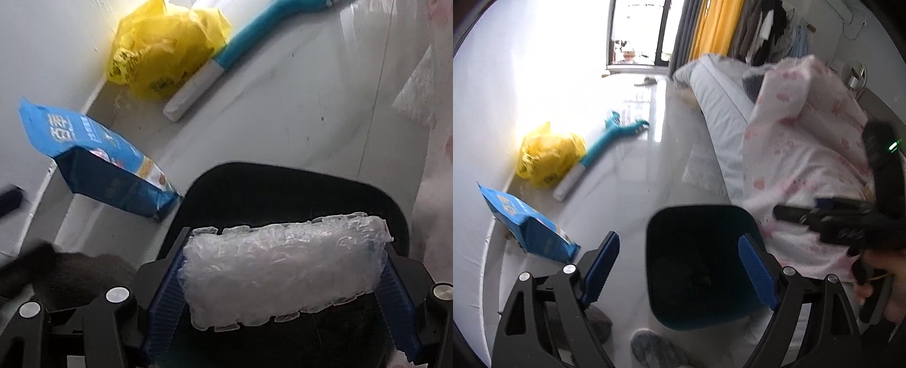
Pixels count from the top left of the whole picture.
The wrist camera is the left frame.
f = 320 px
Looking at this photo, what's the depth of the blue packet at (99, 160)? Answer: Looking through the camera, the blue packet at (99, 160) is about 51.1 centimeters away.
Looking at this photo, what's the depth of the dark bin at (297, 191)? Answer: Looking through the camera, the dark bin at (297, 191) is about 30.5 centimeters away.
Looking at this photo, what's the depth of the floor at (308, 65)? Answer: Looking through the camera, the floor at (308, 65) is about 70.7 centimeters away.
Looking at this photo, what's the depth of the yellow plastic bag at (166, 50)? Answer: Looking through the camera, the yellow plastic bag at (166, 50) is about 73.4 centimeters away.
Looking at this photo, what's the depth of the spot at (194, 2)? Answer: Looking through the camera, the spot at (194, 2) is about 105.1 centimeters away.
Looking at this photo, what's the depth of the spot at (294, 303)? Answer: Looking through the camera, the spot at (294, 303) is about 8.9 centimeters away.
